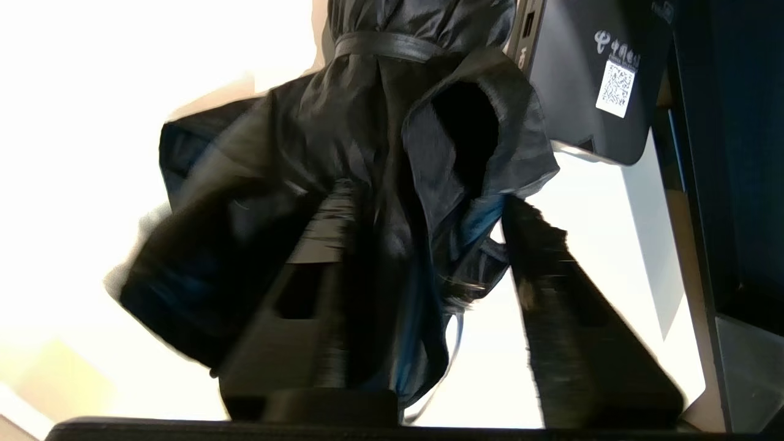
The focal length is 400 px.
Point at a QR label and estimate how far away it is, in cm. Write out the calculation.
Pixel: (619, 77)
Edge pixels: (609, 112), (621, 66)
Span in the image = sqrt((621 - 609)^2 + (112 - 66)^2) = 48 px
True span: about 2.5 cm
Distance = focal length * true span / span in the image = 400 * 2.5 / 48 = 20.8 cm
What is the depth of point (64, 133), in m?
0.245
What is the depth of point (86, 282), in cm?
26.7
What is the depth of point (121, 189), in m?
0.265
